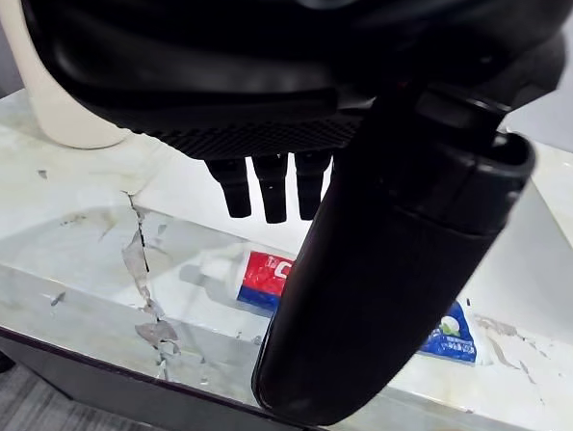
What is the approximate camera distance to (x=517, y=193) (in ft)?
0.15

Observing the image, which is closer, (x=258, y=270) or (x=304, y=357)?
(x=304, y=357)

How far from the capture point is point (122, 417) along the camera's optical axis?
2.543 feet

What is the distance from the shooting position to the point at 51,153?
0.29 m

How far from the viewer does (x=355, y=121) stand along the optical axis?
2.62 inches

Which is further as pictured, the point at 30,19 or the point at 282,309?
the point at 282,309

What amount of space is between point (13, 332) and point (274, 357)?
1.071 ft

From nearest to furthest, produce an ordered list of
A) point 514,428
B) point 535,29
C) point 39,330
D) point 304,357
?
point 535,29
point 304,357
point 514,428
point 39,330

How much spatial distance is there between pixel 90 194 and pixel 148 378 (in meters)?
0.18

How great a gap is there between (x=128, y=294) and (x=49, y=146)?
0.19 meters

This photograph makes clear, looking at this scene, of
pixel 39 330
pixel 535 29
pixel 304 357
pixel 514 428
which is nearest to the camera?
pixel 535 29

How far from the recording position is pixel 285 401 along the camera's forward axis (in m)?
0.08

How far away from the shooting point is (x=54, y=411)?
2.535 feet

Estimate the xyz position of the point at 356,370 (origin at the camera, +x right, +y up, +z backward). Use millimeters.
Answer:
(17, -39, -70)

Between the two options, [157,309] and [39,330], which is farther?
[39,330]

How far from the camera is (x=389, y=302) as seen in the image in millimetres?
58

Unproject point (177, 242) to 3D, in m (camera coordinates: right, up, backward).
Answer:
(-0.087, -0.022, -0.239)

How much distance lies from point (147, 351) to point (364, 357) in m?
0.23

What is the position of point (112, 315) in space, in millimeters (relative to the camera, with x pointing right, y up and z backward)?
(-125, -72, -213)

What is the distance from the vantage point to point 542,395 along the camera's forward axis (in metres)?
0.20

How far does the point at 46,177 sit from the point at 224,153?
0.846 feet

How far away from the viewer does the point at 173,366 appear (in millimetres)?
247

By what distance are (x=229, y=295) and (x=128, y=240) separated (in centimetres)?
9.2
